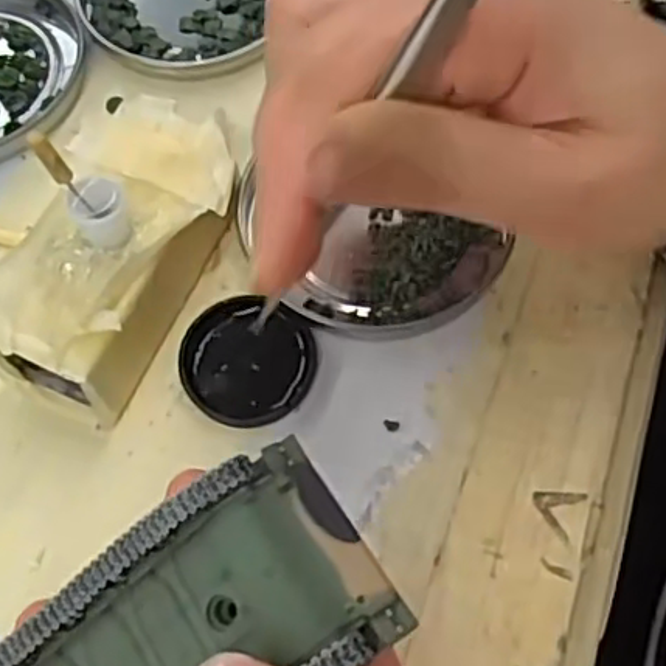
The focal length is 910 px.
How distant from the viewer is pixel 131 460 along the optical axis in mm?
243

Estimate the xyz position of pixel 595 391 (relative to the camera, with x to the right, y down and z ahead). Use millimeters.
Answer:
(71, 15, 248)

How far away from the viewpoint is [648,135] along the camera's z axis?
180 mm

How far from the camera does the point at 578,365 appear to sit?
25.0 cm

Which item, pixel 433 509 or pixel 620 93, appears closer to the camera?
pixel 620 93

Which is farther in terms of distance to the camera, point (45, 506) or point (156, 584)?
point (45, 506)

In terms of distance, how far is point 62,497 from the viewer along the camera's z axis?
240mm

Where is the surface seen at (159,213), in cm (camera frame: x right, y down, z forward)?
(-4.5, -3.1, 23.6)

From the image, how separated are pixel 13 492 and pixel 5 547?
0.014m

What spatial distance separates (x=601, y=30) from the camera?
0.568 ft

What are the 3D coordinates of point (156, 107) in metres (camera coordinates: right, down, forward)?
(-0.050, -0.064, 0.251)

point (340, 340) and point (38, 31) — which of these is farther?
point (38, 31)

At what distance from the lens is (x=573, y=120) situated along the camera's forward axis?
181 mm

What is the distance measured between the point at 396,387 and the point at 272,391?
0.033 metres

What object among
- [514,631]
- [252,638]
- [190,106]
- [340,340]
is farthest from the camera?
[190,106]

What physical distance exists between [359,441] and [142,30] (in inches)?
6.37

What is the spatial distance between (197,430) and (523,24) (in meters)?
0.133

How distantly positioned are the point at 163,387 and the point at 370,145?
114 millimetres

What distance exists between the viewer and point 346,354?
0.823 ft

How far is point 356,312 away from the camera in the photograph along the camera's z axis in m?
0.258

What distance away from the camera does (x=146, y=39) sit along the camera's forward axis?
11.85 inches

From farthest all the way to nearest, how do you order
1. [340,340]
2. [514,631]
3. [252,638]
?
[340,340]
[514,631]
[252,638]

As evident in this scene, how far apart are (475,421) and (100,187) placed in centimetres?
11.5
